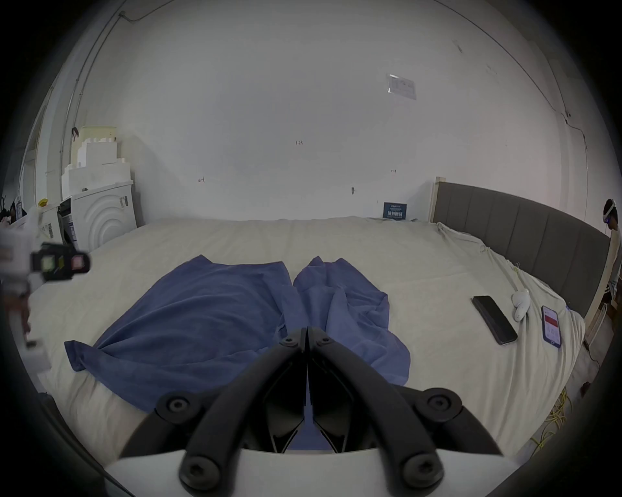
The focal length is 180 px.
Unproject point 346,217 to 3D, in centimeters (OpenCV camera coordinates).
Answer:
(21.5, -19.6, 111.1)

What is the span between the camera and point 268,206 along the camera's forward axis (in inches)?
43.84

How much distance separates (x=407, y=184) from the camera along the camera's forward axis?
109.4 centimetres

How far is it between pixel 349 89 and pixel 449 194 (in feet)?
2.96

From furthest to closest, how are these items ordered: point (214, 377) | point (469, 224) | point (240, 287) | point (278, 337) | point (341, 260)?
1. point (469, 224)
2. point (341, 260)
3. point (240, 287)
4. point (278, 337)
5. point (214, 377)

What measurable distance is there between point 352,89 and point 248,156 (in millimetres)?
780

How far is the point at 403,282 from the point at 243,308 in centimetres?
38.5

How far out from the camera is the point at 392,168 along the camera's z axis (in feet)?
3.45

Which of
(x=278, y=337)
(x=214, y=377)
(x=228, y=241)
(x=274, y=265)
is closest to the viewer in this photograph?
(x=214, y=377)

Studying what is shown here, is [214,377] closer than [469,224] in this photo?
Yes

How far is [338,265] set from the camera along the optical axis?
1.606 feet

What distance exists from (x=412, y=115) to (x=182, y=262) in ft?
4.92

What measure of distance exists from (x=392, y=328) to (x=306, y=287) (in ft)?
0.63

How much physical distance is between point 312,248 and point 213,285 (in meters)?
0.35

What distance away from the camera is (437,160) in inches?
40.37

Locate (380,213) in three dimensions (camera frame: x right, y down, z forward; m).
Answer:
(0.460, -0.239, 1.163)

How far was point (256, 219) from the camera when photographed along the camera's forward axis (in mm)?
1135

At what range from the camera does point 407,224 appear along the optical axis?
0.97m

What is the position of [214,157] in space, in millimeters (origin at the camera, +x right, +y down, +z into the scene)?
(-609, -581, 974)

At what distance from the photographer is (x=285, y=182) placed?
3.494 ft

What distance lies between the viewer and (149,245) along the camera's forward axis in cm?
60.2

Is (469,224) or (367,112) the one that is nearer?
(469,224)

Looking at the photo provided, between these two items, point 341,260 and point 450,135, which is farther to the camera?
point 450,135
